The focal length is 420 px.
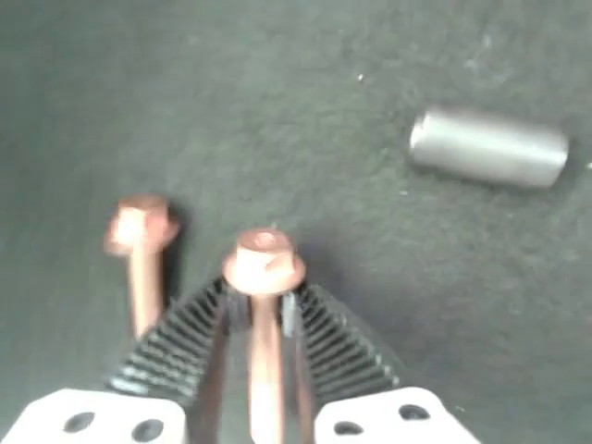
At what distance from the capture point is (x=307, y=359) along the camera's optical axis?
0.090 m

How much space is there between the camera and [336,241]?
0.137m

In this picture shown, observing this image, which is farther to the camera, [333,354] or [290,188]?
[290,188]

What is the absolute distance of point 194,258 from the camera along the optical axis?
14.7 cm

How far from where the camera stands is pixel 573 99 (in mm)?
116

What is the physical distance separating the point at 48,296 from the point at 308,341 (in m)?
0.116

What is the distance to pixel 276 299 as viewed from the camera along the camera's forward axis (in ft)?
0.389

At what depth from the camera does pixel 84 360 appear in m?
0.167

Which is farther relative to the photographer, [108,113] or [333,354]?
[108,113]

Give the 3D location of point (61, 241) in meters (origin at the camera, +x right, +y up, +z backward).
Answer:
(-0.082, -0.010, -0.153)

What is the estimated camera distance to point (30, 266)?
15.8 centimetres

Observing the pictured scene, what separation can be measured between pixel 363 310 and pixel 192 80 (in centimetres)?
9.3

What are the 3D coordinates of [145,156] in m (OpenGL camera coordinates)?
(-0.047, 0.019, -0.139)

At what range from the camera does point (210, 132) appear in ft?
0.438

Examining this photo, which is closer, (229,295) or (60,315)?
(229,295)

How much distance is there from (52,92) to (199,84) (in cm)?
5.0

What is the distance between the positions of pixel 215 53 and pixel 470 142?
7.8 centimetres

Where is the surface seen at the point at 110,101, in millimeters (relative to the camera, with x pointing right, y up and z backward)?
(-57, 37, -136)

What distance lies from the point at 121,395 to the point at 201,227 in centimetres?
7.2

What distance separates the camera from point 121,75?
0.436ft

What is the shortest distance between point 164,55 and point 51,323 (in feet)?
0.364
